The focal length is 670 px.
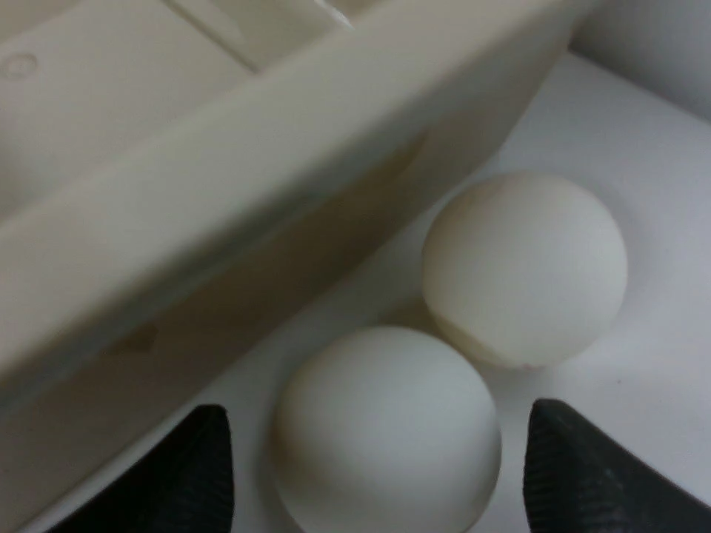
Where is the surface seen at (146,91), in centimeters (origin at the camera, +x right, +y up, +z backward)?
(-6.0, 5.0, -19.4)

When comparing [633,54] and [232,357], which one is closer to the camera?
[232,357]

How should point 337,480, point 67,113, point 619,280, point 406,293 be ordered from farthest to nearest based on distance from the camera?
point 67,113 → point 406,293 → point 619,280 → point 337,480

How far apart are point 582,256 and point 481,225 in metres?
0.019

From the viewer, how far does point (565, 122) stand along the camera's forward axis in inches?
7.50

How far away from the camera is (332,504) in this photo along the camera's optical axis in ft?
0.348

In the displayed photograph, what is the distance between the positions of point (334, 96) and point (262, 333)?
0.088m

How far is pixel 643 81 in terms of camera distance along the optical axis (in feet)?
0.663

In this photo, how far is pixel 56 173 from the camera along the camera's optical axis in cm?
17.7

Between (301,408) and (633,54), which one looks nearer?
(301,408)

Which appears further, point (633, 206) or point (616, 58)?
point (616, 58)

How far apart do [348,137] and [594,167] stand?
13.5 centimetres

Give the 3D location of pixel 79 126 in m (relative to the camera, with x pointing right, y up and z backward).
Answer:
(-0.076, 0.038, -0.186)

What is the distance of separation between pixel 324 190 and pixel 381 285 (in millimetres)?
96

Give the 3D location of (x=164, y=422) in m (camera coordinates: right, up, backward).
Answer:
(-0.040, -0.032, -0.140)

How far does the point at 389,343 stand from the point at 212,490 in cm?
3.8

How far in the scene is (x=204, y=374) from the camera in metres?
0.136

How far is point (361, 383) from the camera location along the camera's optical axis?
11.2 centimetres

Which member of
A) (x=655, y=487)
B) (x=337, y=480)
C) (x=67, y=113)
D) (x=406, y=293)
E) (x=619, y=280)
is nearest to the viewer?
(x=655, y=487)

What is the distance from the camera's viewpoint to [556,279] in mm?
125

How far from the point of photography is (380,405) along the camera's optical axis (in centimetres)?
10.9

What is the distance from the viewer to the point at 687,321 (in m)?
0.154

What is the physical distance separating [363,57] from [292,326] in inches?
3.70
